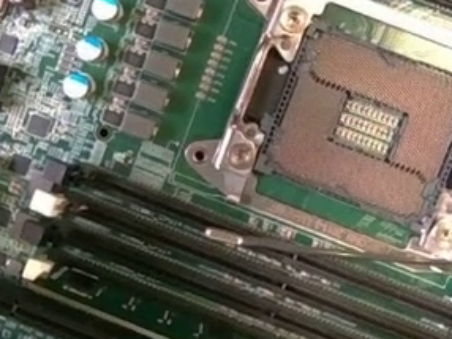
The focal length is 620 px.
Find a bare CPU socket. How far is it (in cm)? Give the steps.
Location: (361, 124)
Endpoints: (342, 198), (395, 52)
Size in the image = sqrt((395 - 342)^2 + (198 - 52)^2) = 155 px
Physical size ≈ 5.0 cm
Depth = focal length * physical size / size in the image = 620 * 5.0 / 155 = 20.0 cm
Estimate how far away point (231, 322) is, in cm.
20.4
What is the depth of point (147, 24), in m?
0.206
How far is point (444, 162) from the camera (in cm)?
20.0
